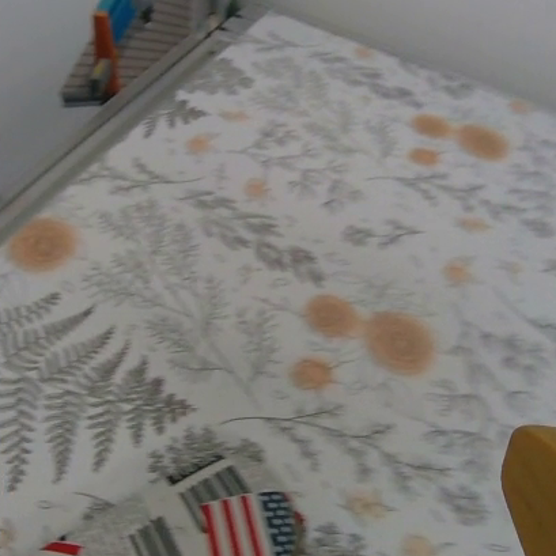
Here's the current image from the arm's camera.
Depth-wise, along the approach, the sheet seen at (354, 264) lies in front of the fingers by 0.231 meters.
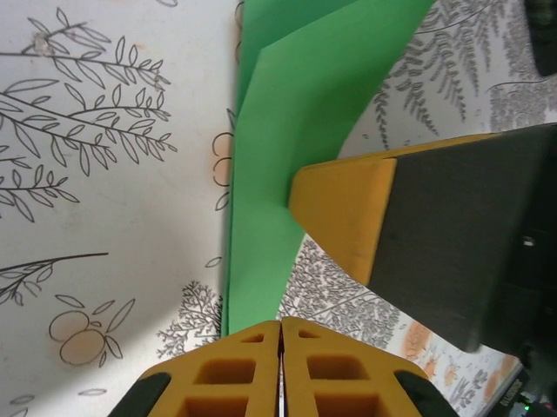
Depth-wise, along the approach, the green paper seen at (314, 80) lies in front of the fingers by 0.053 meters.
